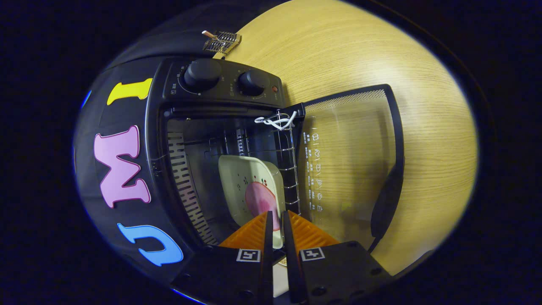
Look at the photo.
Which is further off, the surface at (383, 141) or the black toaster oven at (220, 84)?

The surface at (383, 141)

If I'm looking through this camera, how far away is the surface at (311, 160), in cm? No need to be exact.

21 cm

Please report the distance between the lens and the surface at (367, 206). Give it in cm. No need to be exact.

16 cm

